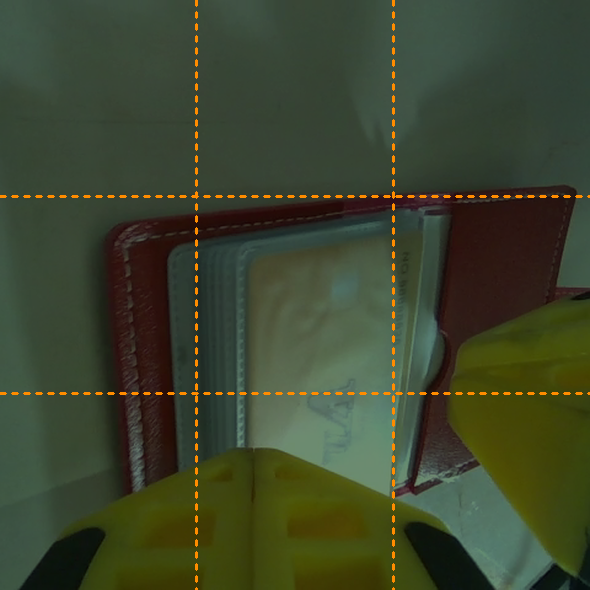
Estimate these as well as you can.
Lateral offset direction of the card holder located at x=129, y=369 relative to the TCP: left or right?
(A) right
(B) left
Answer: (B)
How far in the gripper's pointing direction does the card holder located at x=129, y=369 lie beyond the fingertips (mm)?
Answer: 6 mm
